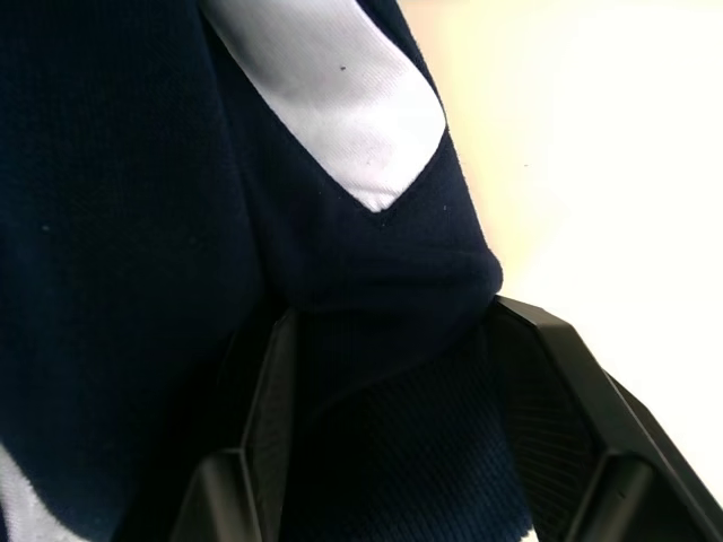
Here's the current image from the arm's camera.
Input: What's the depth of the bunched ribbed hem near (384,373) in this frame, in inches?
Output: 3.4 in
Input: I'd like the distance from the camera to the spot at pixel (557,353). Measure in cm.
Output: 6.7 cm
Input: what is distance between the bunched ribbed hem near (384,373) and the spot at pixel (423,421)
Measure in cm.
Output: 1.1 cm
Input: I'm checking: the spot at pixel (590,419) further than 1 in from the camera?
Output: yes
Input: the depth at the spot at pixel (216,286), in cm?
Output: 7.6 cm
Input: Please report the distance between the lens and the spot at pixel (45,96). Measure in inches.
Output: 2.5 in
